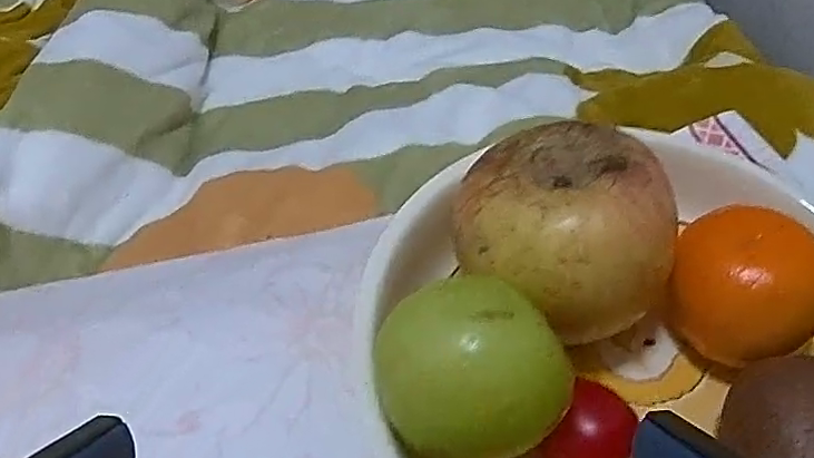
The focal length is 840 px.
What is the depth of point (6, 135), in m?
0.520
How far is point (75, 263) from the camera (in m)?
0.509
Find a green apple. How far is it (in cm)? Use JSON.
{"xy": [469, 367], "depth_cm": 20.5}
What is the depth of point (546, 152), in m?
0.252
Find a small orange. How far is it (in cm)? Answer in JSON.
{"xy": [753, 276], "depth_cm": 25.0}
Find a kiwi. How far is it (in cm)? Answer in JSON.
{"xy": [796, 407], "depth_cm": 21.5}
